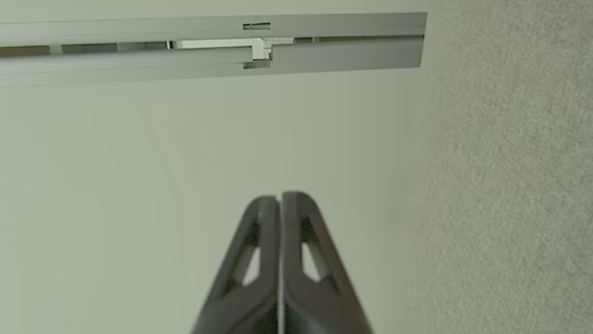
How far away does the surface at [160, 153] sit from the point where this was shot? Measure in centimeters. Number only.

81.5

Compute the depth of the surface at [191, 245] in camera coordinates. Measure in centimeters. Number only.

91.3

farther from camera: the surface at [366, 195] or the surface at [542, 103]?

surface at [366, 195]

Of the surface at [160, 100] and the surface at [121, 274], which has the smaller depth?

surface at [160, 100]

What's the distance to the surface at [108, 121] from the camera position? Measure in centimeters. Number only.

78.2

How far would I have to move to get from the surface at [160, 153] to the surface at [366, 195] in a straight line? Measure in centimeters. Number only.

32.2

